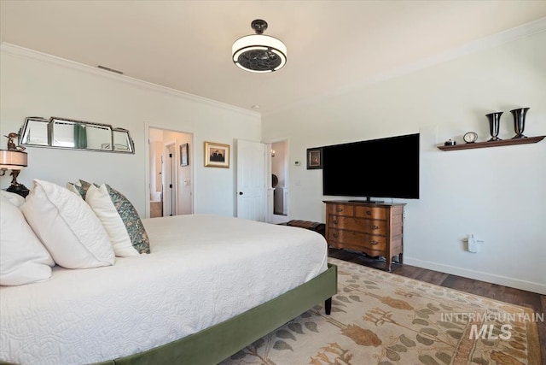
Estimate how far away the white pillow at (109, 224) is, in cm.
133.7
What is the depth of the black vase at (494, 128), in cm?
261.1
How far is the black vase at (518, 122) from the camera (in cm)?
247.5
